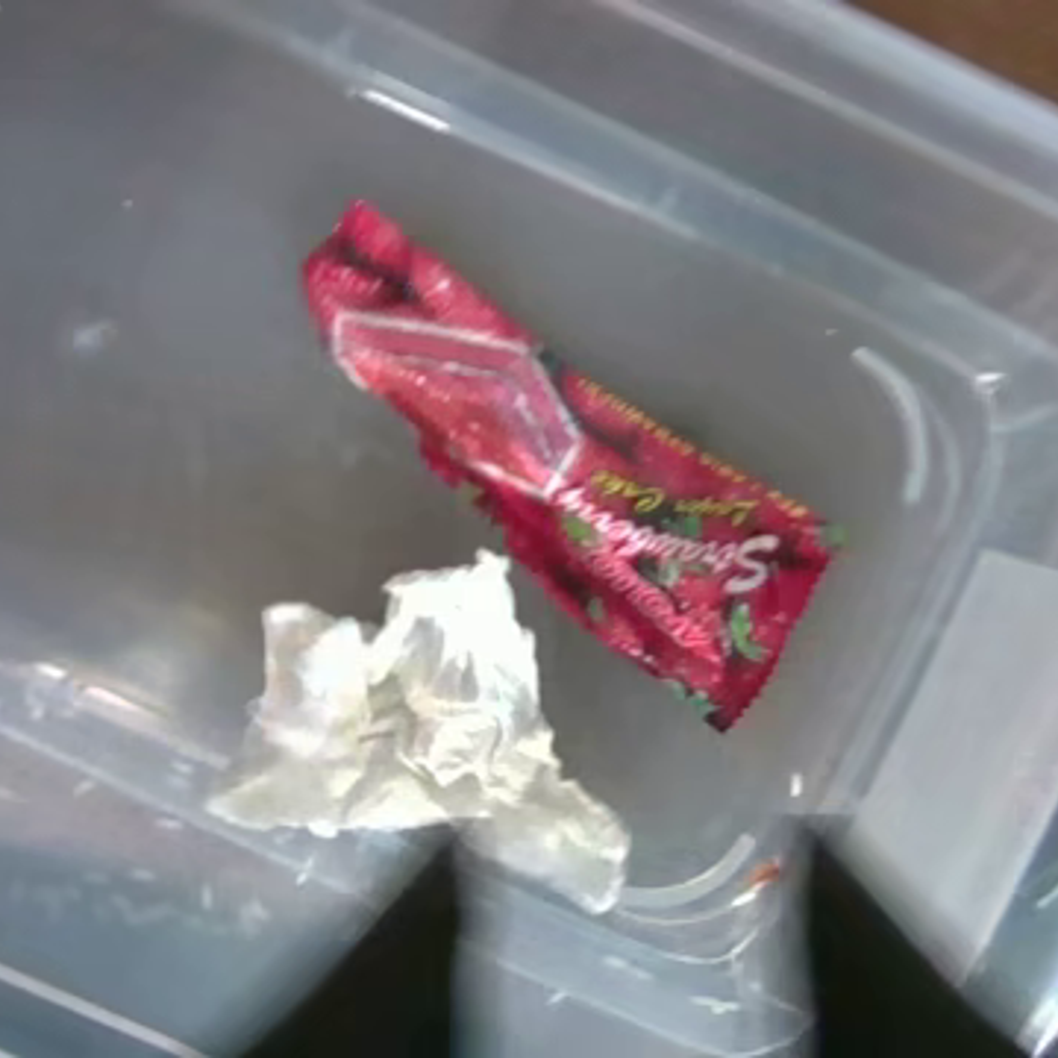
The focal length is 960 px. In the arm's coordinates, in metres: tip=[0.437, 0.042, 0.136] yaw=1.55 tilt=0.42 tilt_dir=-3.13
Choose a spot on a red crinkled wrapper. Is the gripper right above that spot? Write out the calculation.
Red crinkled wrapper: at (674, 553)
Going straight down, the gripper lands at: (642, 660)
Gap right in the image ≈ 0.007 m
Gap up in the image ≈ 0.024 m
Image right, in the arm's axes = (cos(yaw), sin(yaw)) = (cos(1.55), sin(1.55)) = (0.021, 1.000)
Image up, in the arm's axes = (-sin(yaw), cos(yaw)) = (-1.000, 0.021)
Move = gap right · image right + gap up · image up = 0.007 · (0.021, 1.000) + 0.024 · (-1.000, 0.021) = (-0.024, 0.008) m
New position = tip + move = (0.437, 0.042) + (-0.024, 0.008) = (0.413, 0.050) m
Distance to move = √((-0.024)² + 0.008²) = 0.025 m
Lined up (within 0.02 m)? 0.025 ≥ 0.02, so no
